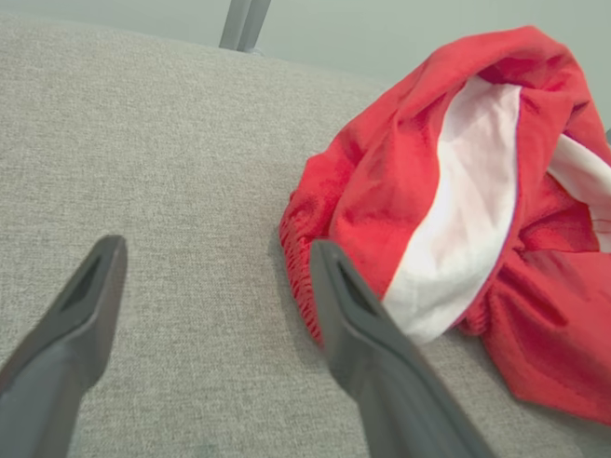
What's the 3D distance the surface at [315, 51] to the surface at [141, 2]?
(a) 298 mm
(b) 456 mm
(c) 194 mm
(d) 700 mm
a
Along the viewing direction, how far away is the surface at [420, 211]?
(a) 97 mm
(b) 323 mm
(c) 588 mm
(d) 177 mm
d
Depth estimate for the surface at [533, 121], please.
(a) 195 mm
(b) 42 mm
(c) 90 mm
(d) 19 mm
a
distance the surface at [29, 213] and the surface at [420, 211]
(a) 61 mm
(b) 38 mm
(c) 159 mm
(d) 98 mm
c
